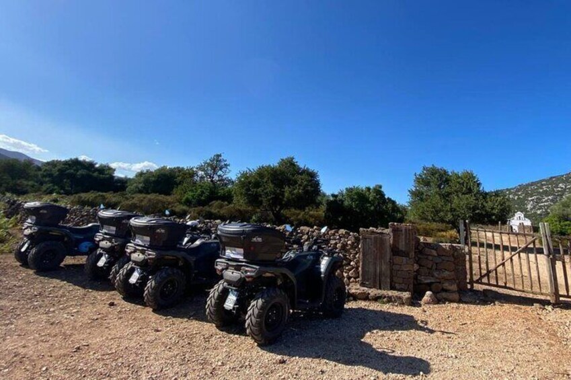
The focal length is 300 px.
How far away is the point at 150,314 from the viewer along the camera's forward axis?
499cm

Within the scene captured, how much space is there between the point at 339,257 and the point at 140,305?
3632 mm

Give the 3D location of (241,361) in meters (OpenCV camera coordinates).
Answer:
(-0.50, 1.95, 3.45)

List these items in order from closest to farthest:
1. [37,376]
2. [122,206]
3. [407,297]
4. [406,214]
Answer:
[37,376] → [407,297] → [122,206] → [406,214]

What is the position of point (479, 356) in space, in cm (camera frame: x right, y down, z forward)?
(246, 211, 385)

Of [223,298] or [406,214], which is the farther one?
[406,214]

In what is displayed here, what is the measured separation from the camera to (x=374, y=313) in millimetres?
5531

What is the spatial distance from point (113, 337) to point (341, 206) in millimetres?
18214

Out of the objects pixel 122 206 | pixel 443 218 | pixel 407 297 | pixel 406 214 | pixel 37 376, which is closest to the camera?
pixel 37 376

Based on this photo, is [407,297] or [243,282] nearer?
[243,282]

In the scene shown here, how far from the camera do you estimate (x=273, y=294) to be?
3902 mm

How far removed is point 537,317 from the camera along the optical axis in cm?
569

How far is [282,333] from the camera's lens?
14.0 ft

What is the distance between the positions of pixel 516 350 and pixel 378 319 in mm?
1881

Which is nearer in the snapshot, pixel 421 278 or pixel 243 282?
pixel 243 282

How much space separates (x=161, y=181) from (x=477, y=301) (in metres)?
39.6

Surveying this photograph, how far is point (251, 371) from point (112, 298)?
3.92m

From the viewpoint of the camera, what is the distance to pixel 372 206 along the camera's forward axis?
2089 centimetres

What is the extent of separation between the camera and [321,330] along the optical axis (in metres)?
4.56

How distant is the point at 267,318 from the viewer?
3936mm

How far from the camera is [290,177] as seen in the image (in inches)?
865

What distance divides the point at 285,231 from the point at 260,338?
210cm

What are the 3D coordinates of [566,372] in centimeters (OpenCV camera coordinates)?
(326, 212, 352)
